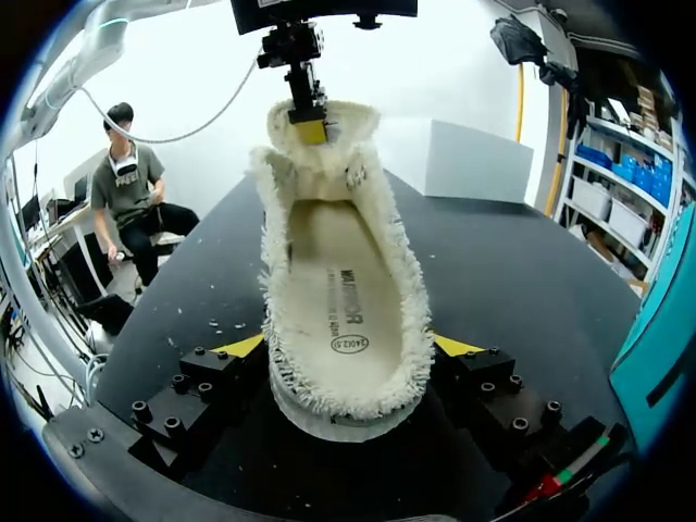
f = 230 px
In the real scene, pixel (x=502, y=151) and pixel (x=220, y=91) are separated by 1.643 m, point to point.
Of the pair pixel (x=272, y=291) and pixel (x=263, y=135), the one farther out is pixel (x=263, y=135).
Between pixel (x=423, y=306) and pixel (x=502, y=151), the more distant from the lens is pixel (x=502, y=151).
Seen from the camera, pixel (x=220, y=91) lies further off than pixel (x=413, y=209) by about 0.730 m.
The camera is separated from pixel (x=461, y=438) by 0.076 m.
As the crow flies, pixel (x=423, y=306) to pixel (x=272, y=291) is 0.065 m.
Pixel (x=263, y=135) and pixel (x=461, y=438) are 1.637 m apart.
